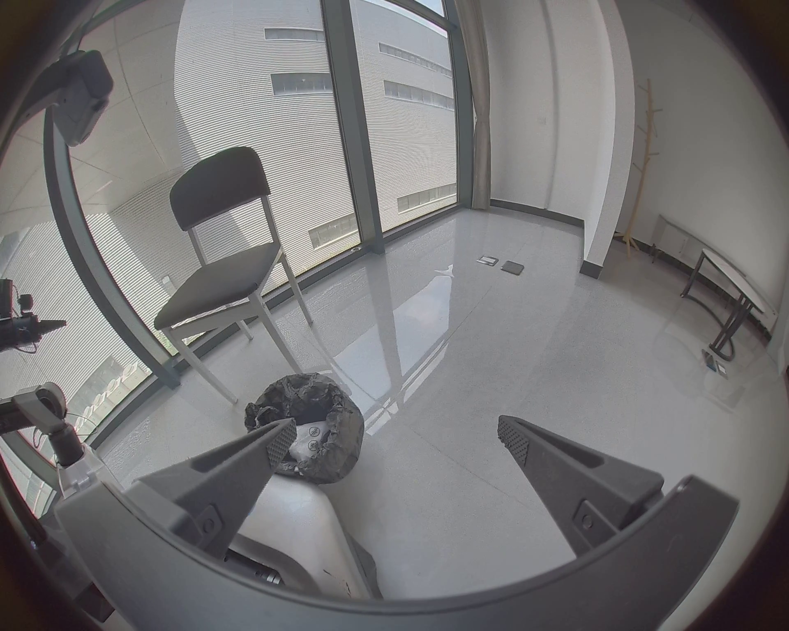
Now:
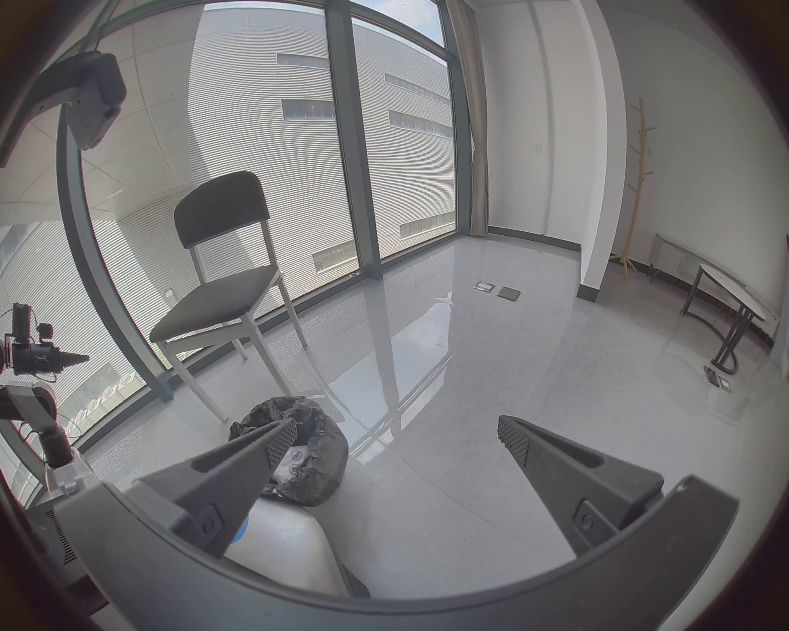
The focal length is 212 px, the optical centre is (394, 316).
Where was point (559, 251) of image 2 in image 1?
[563, 226]
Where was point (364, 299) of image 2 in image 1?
[366, 273]
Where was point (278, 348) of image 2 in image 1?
[284, 326]
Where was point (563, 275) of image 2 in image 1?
[566, 250]
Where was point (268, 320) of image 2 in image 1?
[273, 298]
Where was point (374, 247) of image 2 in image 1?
[375, 220]
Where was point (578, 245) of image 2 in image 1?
[581, 221]
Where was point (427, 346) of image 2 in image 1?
[432, 319]
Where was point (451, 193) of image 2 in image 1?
[450, 165]
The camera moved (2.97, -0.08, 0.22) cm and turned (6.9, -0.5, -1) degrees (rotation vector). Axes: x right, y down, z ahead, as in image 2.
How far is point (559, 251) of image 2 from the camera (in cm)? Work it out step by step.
Match in image 1: (563, 226)
Lens distortion: too large to triangulate
Depth by eye: about 182.5 cm
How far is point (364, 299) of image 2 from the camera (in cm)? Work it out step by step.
Match in image 1: (366, 273)
Lens distortion: small
Corrected for the turn = (366, 273) rotated by (-6.9, 0.5, 1) degrees = (369, 299)
Disparity in x = 369 - 364 = 5 px, too small to triangulate
Depth by eye: about 130.3 cm
